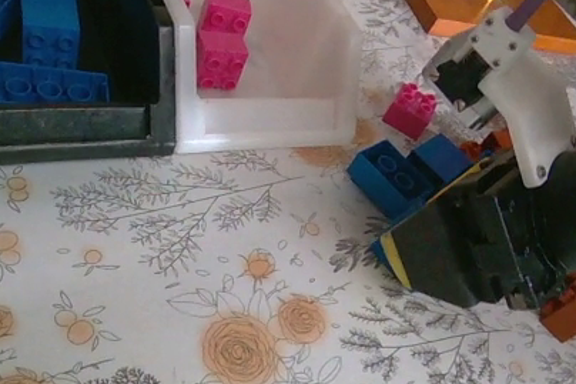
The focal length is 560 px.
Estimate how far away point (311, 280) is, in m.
0.320
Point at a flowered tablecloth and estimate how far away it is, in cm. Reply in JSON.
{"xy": [153, 340], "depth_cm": 26.9}
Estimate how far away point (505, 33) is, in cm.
25.3
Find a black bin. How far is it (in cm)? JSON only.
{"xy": [30, 127], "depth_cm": 26.7}
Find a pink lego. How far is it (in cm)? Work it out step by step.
Position in the image: (411, 107)
Edges: (399, 131), (423, 92)
Apparent span = √((423 - 399)² + (131 - 92)²) = 46 px
True span ≈ 3.6 cm
Distance = focal length · true span / apparent span = 560 · 3.6 / 46 = 43.8 cm
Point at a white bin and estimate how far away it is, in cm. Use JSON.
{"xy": [297, 60], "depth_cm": 38.3}
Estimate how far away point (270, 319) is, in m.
0.297
